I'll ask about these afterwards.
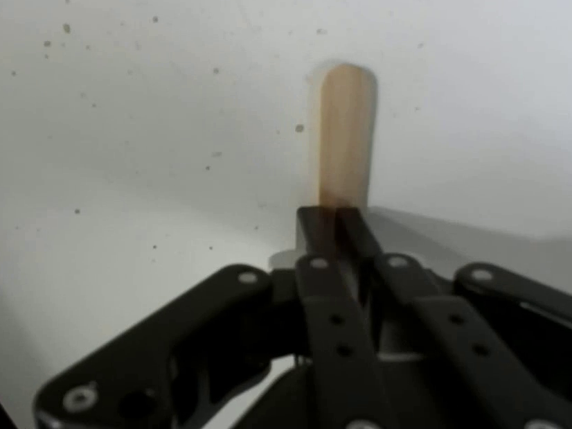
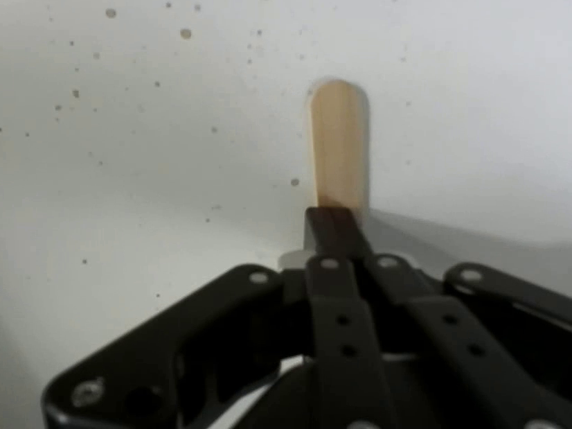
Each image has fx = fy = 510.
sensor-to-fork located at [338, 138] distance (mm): 157
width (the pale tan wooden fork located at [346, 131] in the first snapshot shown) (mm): 17
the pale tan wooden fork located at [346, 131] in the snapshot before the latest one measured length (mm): 46
